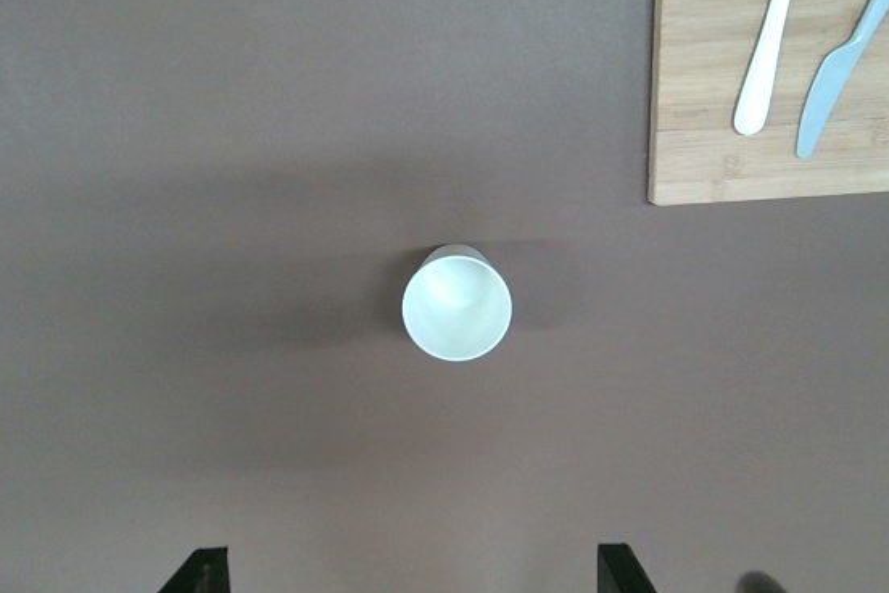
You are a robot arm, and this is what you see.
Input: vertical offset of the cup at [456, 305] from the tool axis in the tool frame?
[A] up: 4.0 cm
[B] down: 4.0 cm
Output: A
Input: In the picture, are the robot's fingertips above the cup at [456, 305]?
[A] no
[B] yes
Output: A
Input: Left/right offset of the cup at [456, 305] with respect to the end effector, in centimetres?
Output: Right: 1.5 cm
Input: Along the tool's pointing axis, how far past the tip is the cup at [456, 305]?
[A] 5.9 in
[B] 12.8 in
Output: B
